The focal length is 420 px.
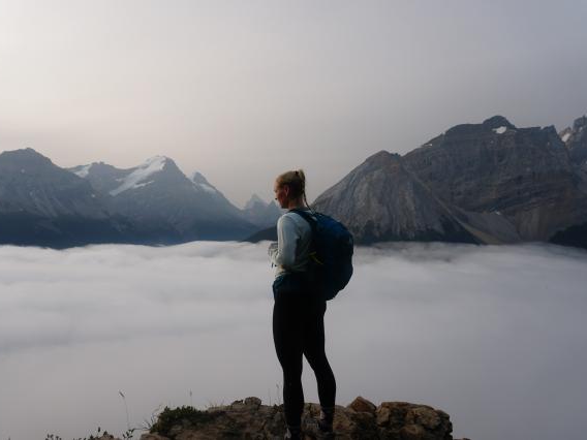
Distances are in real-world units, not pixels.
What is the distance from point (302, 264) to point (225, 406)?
164 inches

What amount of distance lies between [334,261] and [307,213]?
29.1 inches

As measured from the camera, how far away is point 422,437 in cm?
734

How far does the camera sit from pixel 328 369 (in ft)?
19.5

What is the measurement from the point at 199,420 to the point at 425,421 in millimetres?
4082

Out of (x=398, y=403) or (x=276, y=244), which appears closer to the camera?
(x=276, y=244)

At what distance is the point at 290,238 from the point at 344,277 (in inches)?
37.9

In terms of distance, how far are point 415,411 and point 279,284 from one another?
14.7 feet

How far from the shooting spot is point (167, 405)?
7671mm

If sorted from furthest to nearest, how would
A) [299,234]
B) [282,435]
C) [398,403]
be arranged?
1. [398,403]
2. [282,435]
3. [299,234]

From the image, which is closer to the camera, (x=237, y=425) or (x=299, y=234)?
(x=299, y=234)

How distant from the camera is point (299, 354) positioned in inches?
224

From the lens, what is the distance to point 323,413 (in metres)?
6.04

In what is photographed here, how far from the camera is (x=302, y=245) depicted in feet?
17.8

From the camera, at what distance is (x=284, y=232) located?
539 centimetres

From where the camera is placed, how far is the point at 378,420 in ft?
25.6

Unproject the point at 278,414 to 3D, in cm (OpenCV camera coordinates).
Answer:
(-27, 356, 770)

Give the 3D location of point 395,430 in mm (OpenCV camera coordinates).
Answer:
(1821, 3766, 7589)

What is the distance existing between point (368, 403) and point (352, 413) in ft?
2.88

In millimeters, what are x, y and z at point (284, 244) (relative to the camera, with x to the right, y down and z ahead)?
(-112, 312, 5389)

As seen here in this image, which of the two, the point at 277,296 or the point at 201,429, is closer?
the point at 277,296

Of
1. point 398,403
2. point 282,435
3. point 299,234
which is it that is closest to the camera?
point 299,234

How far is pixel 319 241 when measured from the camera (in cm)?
553
